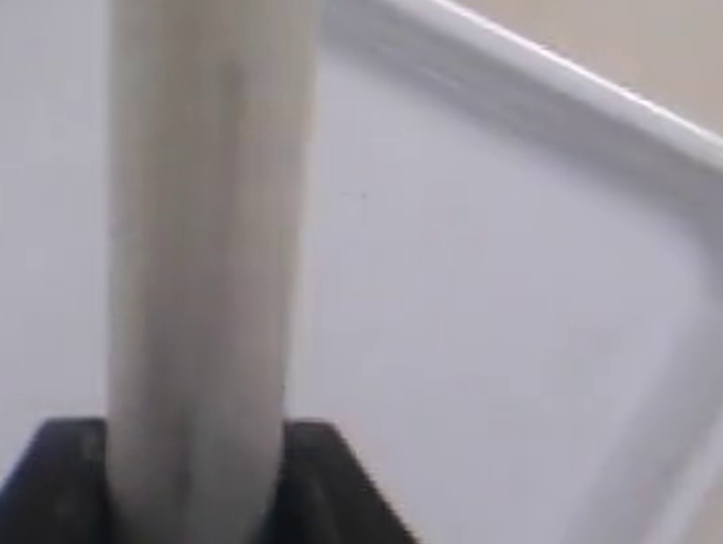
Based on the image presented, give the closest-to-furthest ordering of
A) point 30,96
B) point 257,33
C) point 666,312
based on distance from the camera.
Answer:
point 257,33
point 30,96
point 666,312

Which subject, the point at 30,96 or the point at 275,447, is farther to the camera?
the point at 30,96

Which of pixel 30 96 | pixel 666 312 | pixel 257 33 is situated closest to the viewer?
pixel 257 33

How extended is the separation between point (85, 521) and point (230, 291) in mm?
21

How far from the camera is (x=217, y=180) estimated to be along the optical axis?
8.5cm

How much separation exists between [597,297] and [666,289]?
0.046ft

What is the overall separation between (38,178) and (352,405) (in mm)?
82

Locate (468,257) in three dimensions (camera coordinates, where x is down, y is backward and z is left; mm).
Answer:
(-3, -275, -22)

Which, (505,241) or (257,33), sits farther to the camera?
(505,241)

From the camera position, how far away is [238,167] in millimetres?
85

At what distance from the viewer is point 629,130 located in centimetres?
27.2

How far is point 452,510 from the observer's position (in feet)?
0.95

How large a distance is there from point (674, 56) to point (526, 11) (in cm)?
3.1

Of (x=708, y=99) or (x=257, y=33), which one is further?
(x=708, y=99)

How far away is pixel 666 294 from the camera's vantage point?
0.28 meters

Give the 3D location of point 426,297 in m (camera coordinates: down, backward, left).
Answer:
(0.005, -0.276, -0.013)

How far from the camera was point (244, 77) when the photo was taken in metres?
0.08

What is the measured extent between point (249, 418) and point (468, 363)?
7.46 inches

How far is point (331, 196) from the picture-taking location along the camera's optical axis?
268 mm

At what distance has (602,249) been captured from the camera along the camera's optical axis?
27.8 centimetres

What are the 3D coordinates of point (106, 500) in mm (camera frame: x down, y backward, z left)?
(17, -99, 19)

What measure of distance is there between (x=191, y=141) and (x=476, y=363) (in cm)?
20.2

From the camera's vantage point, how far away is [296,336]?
27.3 cm
